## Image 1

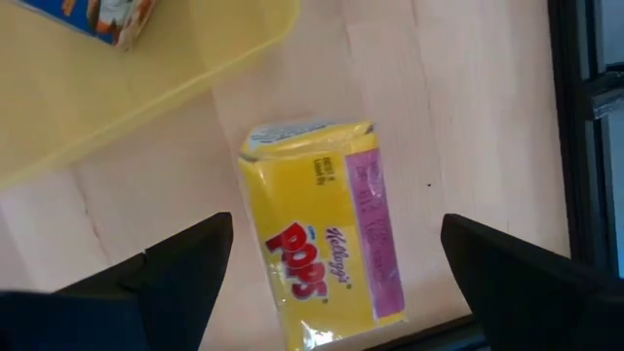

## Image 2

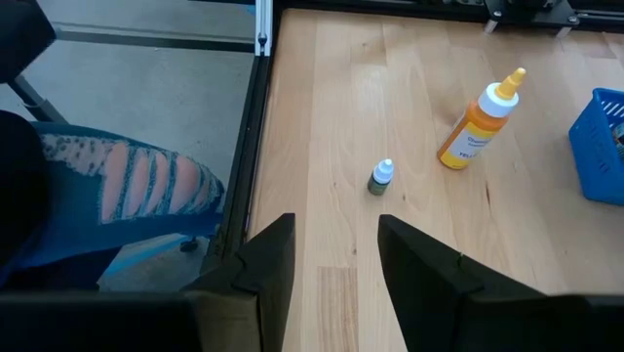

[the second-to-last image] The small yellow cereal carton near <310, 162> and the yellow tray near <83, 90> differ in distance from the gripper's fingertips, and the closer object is the small yellow cereal carton.
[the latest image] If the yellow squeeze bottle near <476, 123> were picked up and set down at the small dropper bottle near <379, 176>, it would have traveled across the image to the left.
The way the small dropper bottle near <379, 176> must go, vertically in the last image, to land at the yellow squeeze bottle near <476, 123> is up.
